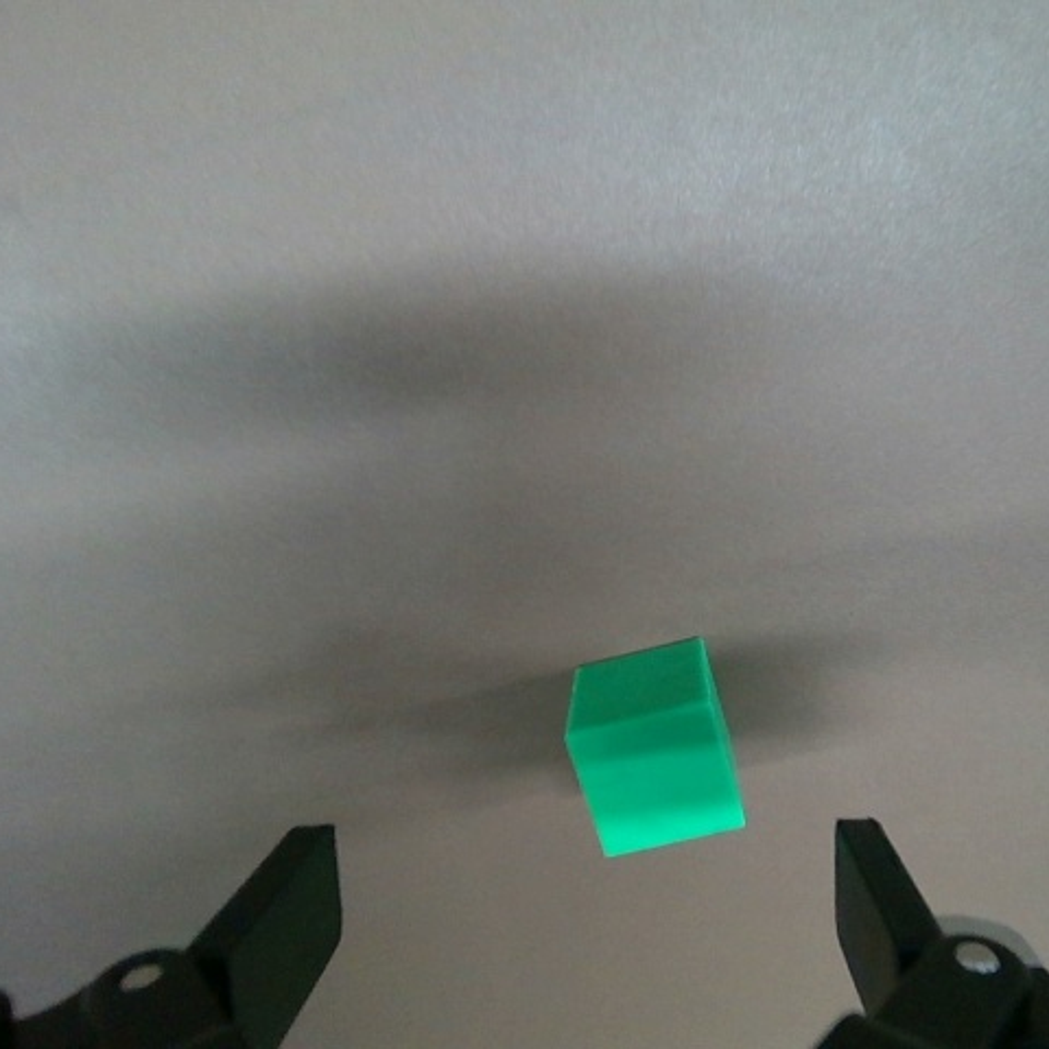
Question: I'd like to know the width of the green cube. Use millimeters. Format: JSON
Answer: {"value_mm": 36}

Question: What is the depth value of the green cube? Use millimeters. Format: JSON
Answer: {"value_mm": 191}

